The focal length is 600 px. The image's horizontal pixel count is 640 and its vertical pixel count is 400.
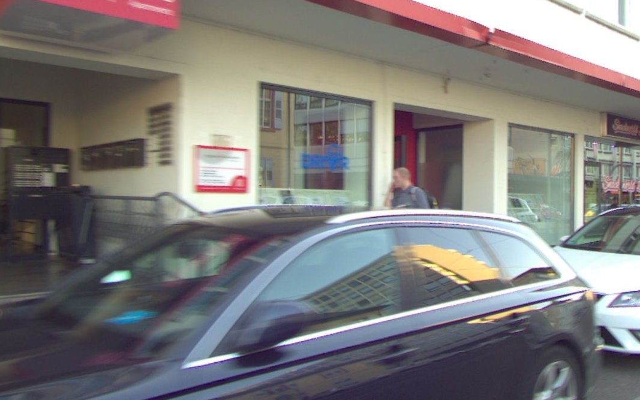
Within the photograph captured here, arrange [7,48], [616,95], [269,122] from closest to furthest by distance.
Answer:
[7,48] → [616,95] → [269,122]

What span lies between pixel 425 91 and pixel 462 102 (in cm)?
100

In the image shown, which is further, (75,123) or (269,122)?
(269,122)

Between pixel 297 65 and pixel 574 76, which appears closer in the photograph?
pixel 297 65

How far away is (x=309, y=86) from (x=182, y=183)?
215 cm

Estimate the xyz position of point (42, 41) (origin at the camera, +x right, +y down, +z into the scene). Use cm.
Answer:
(-259, -143, 569)

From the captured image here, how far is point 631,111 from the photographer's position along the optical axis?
13472 millimetres

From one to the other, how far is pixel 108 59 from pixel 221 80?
1.28 m

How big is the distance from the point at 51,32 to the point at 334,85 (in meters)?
3.67

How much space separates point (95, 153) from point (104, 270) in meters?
5.62

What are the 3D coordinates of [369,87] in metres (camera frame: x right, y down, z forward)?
(0.70, -1.53, 8.37)

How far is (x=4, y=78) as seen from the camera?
8767 millimetres

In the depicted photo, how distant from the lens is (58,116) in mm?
9227

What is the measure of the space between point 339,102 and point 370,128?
88cm

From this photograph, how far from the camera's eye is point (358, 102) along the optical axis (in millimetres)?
8799

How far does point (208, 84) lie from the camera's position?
6.80m

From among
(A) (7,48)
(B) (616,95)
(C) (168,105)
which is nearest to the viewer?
(A) (7,48)

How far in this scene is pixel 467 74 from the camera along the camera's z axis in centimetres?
964

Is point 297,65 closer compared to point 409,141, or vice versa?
point 297,65

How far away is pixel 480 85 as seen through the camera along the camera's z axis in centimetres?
1003

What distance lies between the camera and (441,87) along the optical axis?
9.39 metres

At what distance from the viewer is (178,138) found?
664 cm

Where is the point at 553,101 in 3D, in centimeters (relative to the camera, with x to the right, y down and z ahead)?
(463, -188, 1162)
